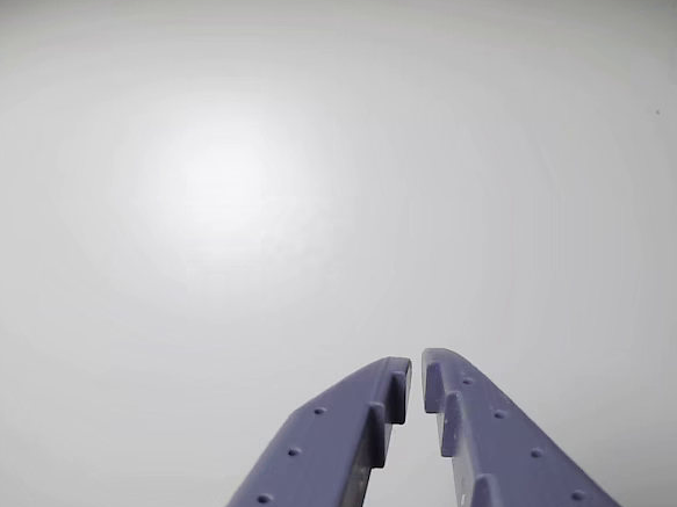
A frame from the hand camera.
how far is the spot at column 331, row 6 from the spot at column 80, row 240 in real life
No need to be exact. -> They're about 0.18 meters apart.
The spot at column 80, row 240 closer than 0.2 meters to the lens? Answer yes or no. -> no
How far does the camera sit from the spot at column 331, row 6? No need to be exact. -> It's 0.32 meters away.
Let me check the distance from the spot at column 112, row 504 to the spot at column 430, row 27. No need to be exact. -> approx 0.31 meters
